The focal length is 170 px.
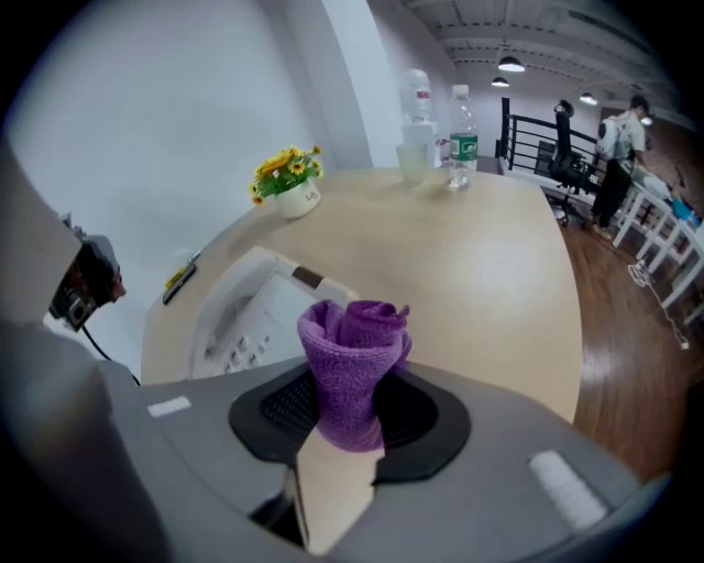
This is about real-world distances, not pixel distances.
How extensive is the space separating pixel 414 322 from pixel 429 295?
0.040 meters

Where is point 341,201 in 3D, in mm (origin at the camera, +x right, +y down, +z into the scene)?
(-31, -202, 419)

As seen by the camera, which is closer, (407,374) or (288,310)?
(407,374)

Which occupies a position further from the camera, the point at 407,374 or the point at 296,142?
the point at 296,142

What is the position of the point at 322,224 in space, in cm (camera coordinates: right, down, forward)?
(-6.9, -11.9, 36.1)

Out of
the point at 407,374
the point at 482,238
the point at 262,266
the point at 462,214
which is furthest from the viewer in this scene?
the point at 462,214

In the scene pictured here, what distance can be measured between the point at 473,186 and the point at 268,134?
884 mm

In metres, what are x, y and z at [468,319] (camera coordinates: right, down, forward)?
(0.120, 0.044, 0.151)

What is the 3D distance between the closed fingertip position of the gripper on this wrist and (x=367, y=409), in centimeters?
3.8

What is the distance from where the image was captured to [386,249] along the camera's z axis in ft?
0.837

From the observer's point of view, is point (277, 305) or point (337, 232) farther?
point (337, 232)

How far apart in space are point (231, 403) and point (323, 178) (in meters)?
0.742

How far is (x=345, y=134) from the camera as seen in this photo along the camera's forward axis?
0.807 metres

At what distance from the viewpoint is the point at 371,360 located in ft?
0.232

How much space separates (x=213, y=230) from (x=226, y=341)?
67.4 cm

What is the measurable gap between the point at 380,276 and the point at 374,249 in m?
0.060

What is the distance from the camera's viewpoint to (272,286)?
16.4 centimetres

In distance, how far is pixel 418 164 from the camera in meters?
0.347

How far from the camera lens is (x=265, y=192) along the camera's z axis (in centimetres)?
35.2

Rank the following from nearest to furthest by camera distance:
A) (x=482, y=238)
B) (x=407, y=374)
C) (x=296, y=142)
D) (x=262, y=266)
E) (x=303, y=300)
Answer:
(x=407, y=374)
(x=303, y=300)
(x=262, y=266)
(x=482, y=238)
(x=296, y=142)

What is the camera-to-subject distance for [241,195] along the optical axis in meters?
0.621

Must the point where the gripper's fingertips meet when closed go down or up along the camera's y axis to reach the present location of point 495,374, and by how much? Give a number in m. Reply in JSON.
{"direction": "down", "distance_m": 0.034}

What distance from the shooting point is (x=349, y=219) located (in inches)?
13.63

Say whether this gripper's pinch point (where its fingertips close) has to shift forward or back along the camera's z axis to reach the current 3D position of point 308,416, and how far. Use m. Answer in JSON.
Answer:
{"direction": "back", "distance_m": 0.028}

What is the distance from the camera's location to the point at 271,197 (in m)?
0.687

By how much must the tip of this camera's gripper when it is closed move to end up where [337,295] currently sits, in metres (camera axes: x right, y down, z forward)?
(-0.006, -0.039, 0.022)

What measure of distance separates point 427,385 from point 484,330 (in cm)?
12.3
